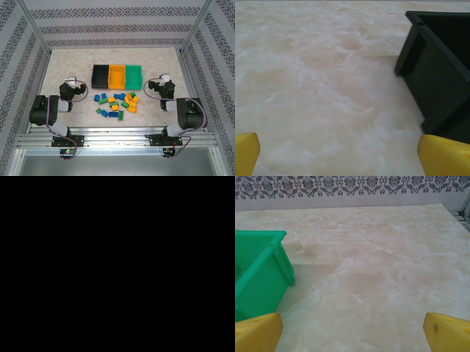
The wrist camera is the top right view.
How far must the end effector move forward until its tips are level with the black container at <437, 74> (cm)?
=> roughly 7.6 centimetres
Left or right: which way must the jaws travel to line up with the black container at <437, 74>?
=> right
